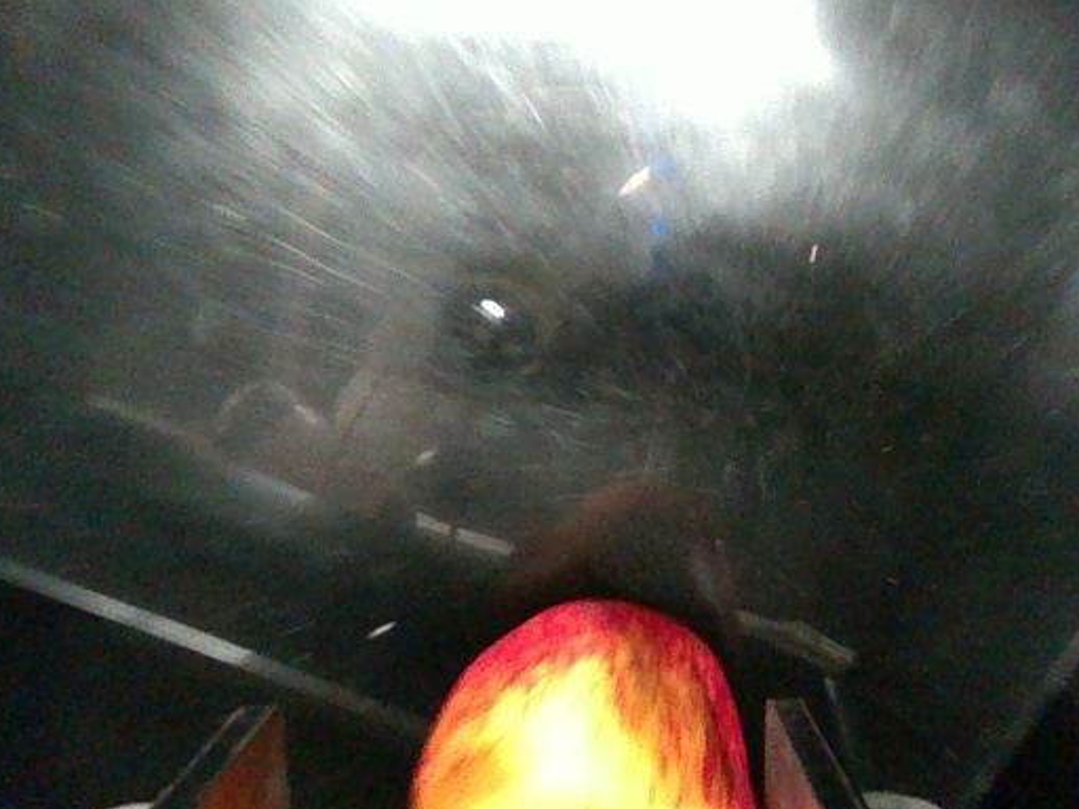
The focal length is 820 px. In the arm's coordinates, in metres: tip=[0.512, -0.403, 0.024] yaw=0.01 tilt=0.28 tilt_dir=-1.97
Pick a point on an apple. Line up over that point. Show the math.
Apple: at (589, 761)
Where the gripper would land: (530, 720)
Offset right in the picture ~ 0.014 m
Offset up in the picture ~ 0.008 m, ignoring height (the point only appears below the landing spot because of the viewpoint)
Picture right, in the arm's axes = (cos(yaw), sin(yaw)) = (cos(0.01), sin(0.01)) = (1.000, 0.010)
Picture up, in the arm's axes = (-sin(yaw), cos(yaw)) = (-0.010, 1.000)
Move = offset right * picture right + offset up * picture up = 0.014 * (1.000, 0.010) + 0.008 * (-0.010, 1.000) = (0.014, 0.008) m
New position = tip + move = (0.512, -0.403) + (0.014, 0.008) = (0.526, -0.395) m
Distance to move = sqrt(0.014**2 + 0.008**2) = 0.016 m
Lined up to begin with (within 0.02 m)? 0.016 < 0.02, so yes
